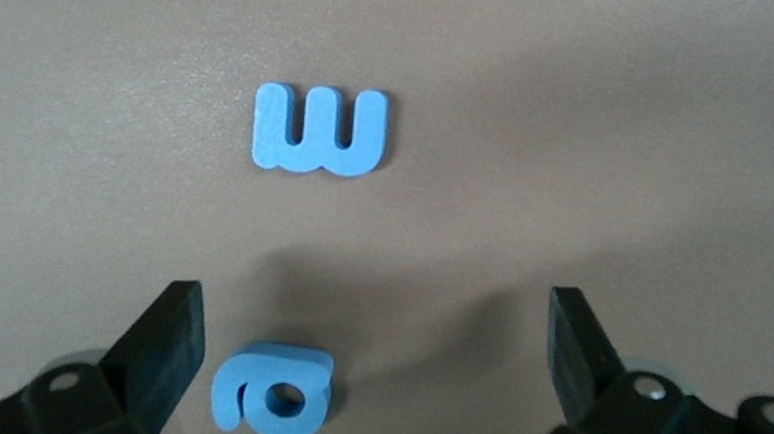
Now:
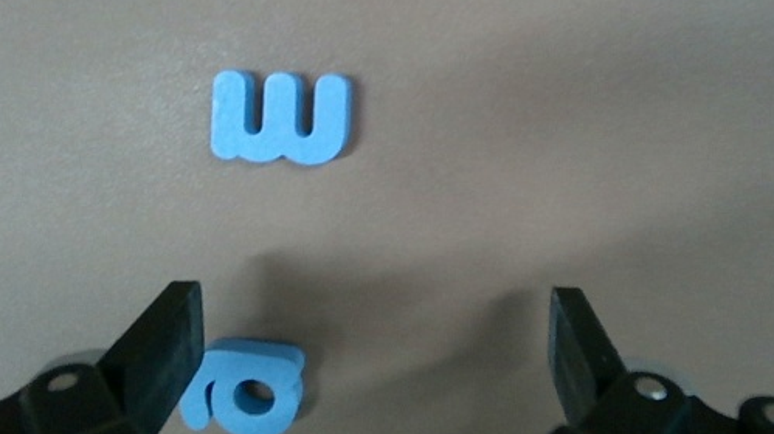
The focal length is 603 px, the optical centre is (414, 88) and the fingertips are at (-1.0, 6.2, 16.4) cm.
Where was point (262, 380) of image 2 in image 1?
[293, 383]
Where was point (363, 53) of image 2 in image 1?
[401, 70]
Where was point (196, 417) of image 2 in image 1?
[227, 418]
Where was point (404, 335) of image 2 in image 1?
[422, 338]
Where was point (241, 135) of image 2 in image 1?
[281, 146]
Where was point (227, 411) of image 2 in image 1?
[258, 413]
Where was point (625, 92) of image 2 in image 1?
[639, 109]
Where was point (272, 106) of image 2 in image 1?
[313, 118]
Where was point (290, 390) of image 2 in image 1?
[320, 394]
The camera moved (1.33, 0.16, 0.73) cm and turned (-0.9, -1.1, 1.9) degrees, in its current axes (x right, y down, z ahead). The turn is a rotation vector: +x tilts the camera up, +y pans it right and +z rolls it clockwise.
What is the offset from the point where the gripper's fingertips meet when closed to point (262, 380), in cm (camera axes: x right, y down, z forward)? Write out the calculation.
In image 1: (293, 383)
Lens distortion: small
Corrected for the turn = (293, 383) rotated by (0.9, 1.1, -1.9) degrees = (315, 374)
Disparity in x = 315 − 262 = 53 px
Pixels from centre = 315 − 414 = -99 px
Depth = (focal length × move right − pixels from centre × move ahead) / disparity = (603 × 1.33 − (-99) × 0.73) / 53 = (801.99 − (-72.27)) / 53 = 874.26 / 53 = 16.5 cm
Right of the camera = (x − centre x) × depth / focal length = (262 − 414) × 16.5 / 603 = -4.2 cm
Down from the camera = (y − centre y) × depth / focal length = (380 − 88) × 16.5 / 603 = 8.0 cm
From the fingertips = (right, down, depth) − fingertips = (-4.2, 8.0, 16.5) − (-1.0, 6.2, 16.4) = (-3.2, 1.8, 0.1) cm
Would closing now pinch that exact spot? maybe
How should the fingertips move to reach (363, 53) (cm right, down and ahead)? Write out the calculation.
In image 1: (401, 70)
Lens distortion: small
Corrected for the turn = (401, 70) rotated by (0.9, 1.1, -1.9) degrees = (412, 61)
Disparity in x = 412 − 363 = 49 px
Pixels from centre = 412 − 414 = -2 px
Depth = (focal length × move right − pixels from centre × move ahead) / disparity = (603 × 1.33 − (-2) × 0.73) / 49 = (801.99 − (-1.46)) / 49 = 803.45 / 49 = 16.4 cm
Right of the camera = (x − centre x) × depth / focal length = (363 − 414) × 16.4 / 603 = -1.4 cm
Down from the camera = (y − centre y) × depth / focal length = (53 − 88) × 16.4 / 603 = -1.0 cm
From the fingertips = (right, down, depth) − fingertips = (-1.4, -1.0, 16.4) − (-1.0, 6.2, 16.4) = (-0.4, -7.2, 0.0) cm
Would closing now pinch that exact spot? no
